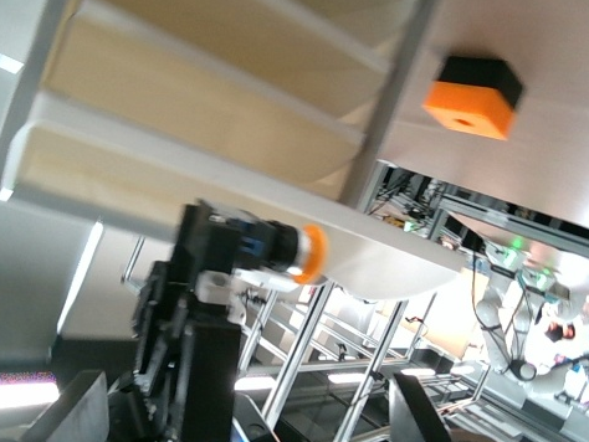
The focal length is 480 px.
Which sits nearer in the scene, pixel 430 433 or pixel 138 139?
pixel 430 433

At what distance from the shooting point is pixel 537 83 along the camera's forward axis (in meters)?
0.539

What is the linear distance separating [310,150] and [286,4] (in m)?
0.122

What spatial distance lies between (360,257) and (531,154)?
538 millimetres

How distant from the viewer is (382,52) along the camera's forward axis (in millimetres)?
437

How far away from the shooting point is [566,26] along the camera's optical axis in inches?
16.16

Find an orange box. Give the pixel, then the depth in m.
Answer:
(471, 97), 0.532 m

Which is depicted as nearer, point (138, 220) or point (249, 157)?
point (138, 220)

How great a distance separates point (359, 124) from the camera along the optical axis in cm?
44.1

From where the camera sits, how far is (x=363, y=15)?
1.481 ft

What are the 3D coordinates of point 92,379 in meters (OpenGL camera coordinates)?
(-0.059, -0.047, -0.139)

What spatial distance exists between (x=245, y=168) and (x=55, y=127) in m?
0.133

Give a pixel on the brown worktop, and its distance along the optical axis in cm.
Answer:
(573, 25), 40.4 cm

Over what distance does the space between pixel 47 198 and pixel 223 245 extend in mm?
139

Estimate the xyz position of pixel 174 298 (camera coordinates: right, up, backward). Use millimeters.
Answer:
(-76, -49, -302)

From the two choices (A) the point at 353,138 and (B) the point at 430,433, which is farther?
(A) the point at 353,138

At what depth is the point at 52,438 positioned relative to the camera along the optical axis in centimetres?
11.4

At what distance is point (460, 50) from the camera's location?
536mm

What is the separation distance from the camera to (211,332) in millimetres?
256
